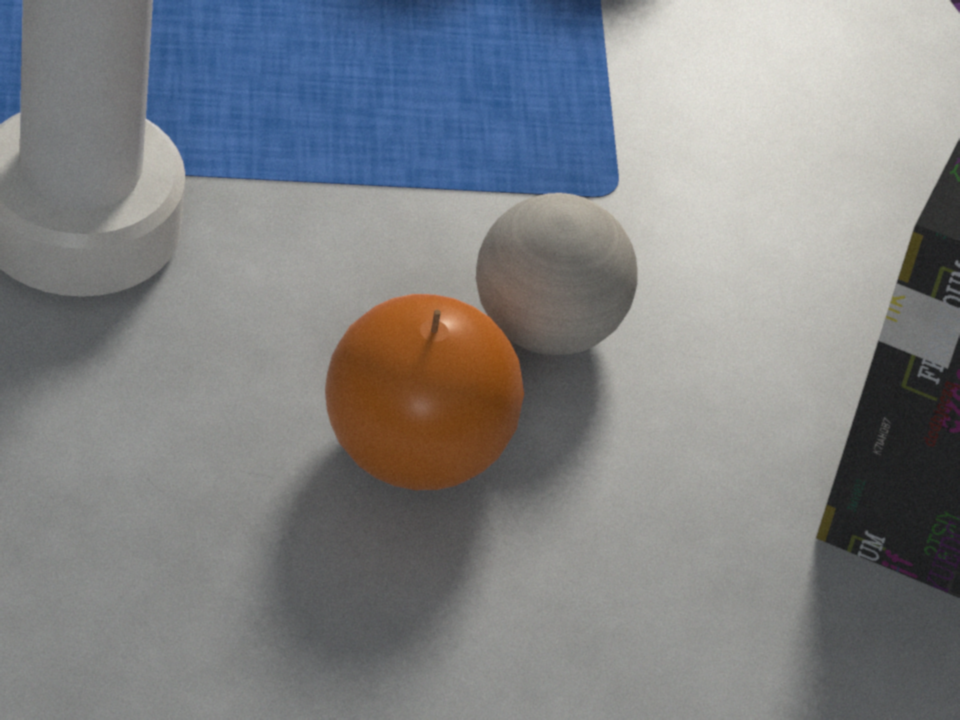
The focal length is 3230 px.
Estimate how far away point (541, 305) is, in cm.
123.3
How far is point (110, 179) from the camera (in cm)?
124.1
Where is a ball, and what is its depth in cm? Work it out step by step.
Pixel: (556, 274)
Edges: (504, 214), (611, 333)
Apparent size = √((611 − 504)² + (333 − 214)²) = 160 px
True size ≈ 6.2 cm
Depth = focal length × true size / apparent size = 3230 × 6.2 / 160 = 125.2 cm
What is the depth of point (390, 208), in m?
1.32
